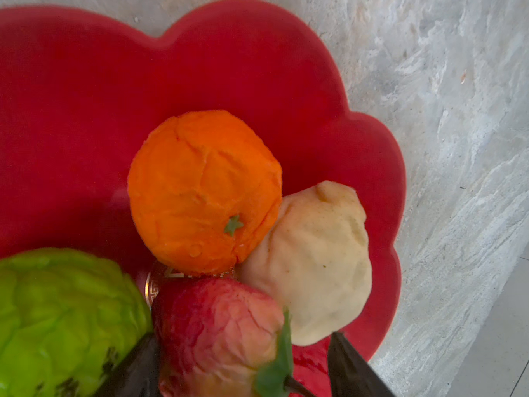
Input: What's the forward offset of the red flower plate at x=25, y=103 from the fingertips along the tool axis? Answer in a sentence.
Output: The approach-axis offset between the TCP and the red flower plate is 28 mm.
Input: How far are the gripper fingertips from the red-pink fruit? Answer in a sentence.
Output: The separation between the fingertips and the red-pink fruit measures 15 mm.
Input: aligned with the red flower plate within 50 mm?
Output: No
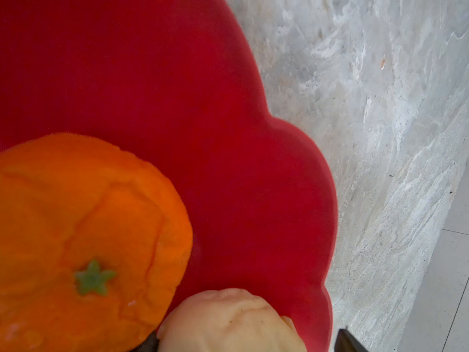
Input: What's the forward offset of the red plate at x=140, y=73 from the fingertips along the tool axis? Answer in a sentence.
Output: The approach-axis offset between the TCP and the red plate is 24 mm.
Input: How far are the gripper fingertips from the orange? Answer in a sentence.
Output: The separation between the fingertips and the orange measures 80 mm.
Input: aligned with the red plate within 50 mm?
Output: No
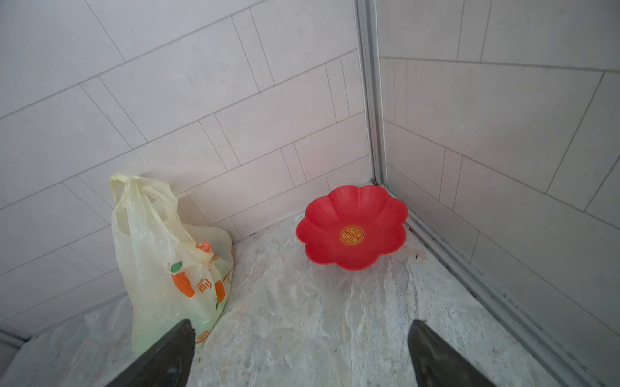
Input: What's the forward offset of the bag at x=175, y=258 from the fingertips along the tool axis? Answer in a sentence.
Output: The approach-axis offset between the TCP and the bag is 276 mm.
